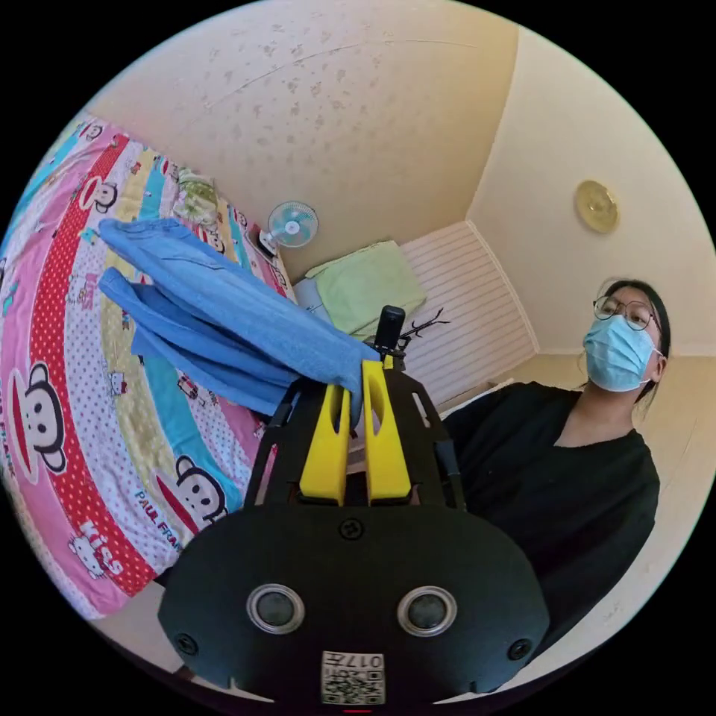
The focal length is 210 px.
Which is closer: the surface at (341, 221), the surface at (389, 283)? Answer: surface at (341, 221)
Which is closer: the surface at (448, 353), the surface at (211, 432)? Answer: surface at (211, 432)
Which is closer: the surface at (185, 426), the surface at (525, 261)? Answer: surface at (185, 426)
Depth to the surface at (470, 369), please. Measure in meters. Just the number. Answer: 2.67
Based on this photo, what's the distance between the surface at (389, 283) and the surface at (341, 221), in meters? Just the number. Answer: 0.90
